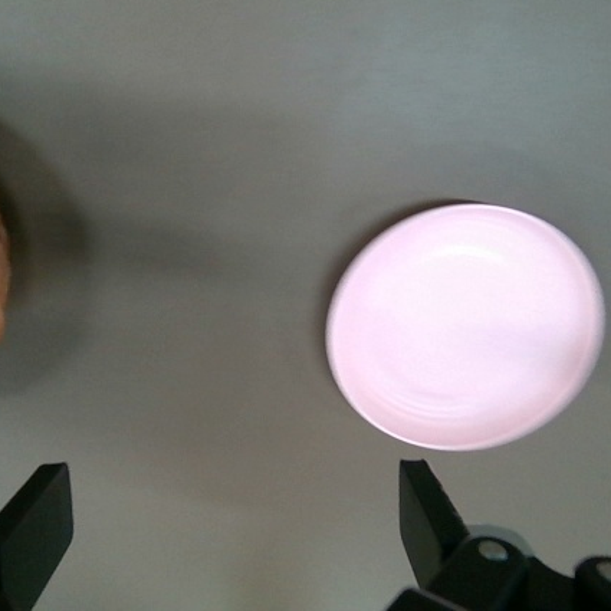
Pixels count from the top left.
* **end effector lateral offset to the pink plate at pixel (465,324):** 16.2 cm to the right
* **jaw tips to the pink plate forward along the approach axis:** 26.3 cm
